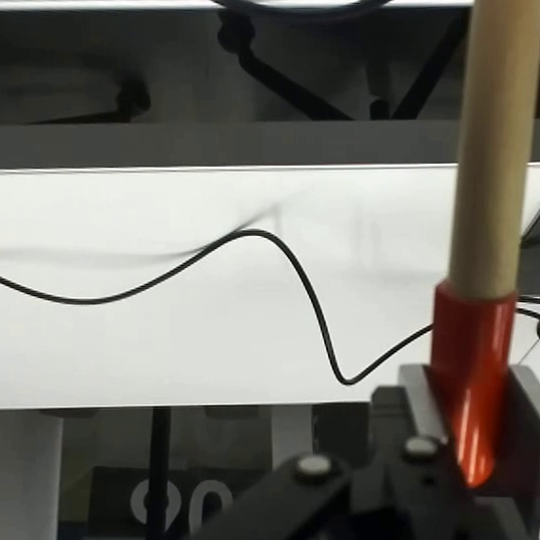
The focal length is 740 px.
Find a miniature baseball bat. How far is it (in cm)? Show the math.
Location: (497, 138)
Edge pixels: (452, 221), (520, 228)
Span in pixels = sqrt((520 - 452)**2 + (228 - 221)**2) = 68 px
Actual span ~ 1.4 cm
Depth = focal length * actual span / span in pixels = 740 * 1.4 / 68 = 15.2 cm
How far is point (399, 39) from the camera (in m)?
1.44
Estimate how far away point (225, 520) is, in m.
0.11
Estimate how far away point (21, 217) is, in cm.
62.3
